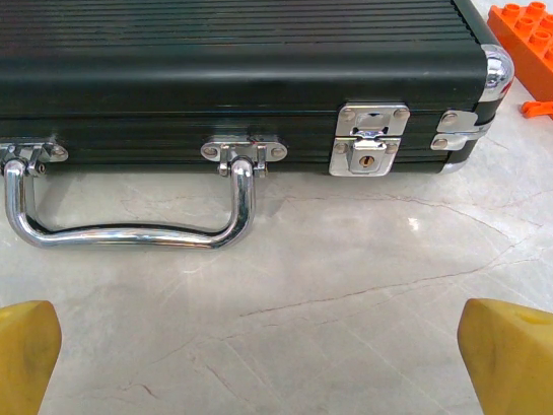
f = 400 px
Which direction, right or left, gets the black case at pixel <130, 45> over to the orange toy?
[1] left [2] right
Answer: 2
Would the gripper fingertips overshoot the orange toy given a forward move of 400 mm?
[1] No [2] Yes
Answer: 2
